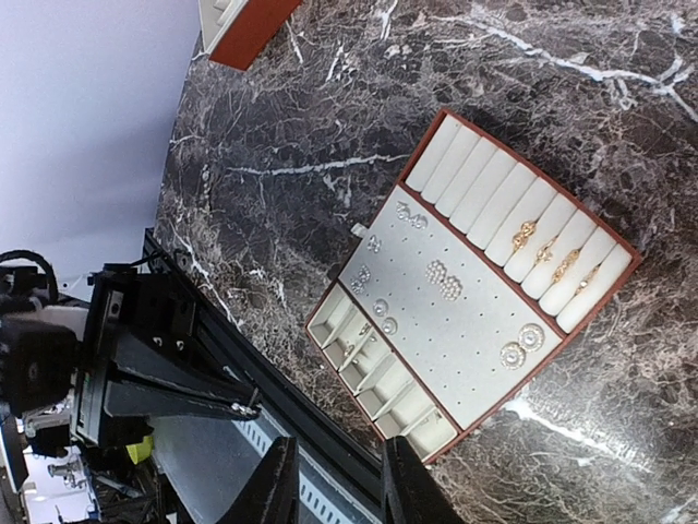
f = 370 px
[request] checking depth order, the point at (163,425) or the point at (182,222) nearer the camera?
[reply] The point at (182,222)
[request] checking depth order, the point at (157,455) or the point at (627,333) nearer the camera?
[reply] The point at (627,333)
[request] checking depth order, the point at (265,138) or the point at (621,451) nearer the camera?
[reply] The point at (621,451)
